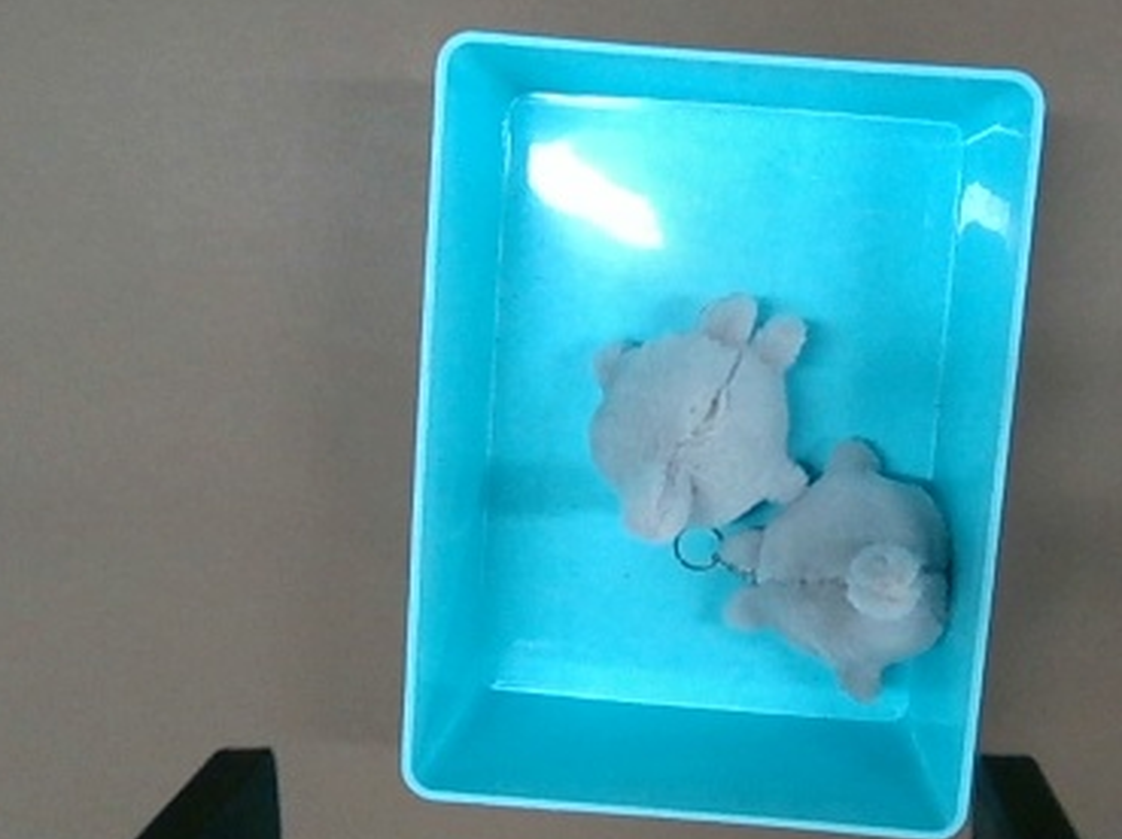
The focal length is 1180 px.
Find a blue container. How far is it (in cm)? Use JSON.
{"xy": [618, 183], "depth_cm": 57.0}
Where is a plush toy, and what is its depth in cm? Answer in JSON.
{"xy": [685, 433], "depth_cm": 52.5}
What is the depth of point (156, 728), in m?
0.606
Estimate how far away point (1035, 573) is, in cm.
59.0
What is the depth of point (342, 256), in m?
0.576
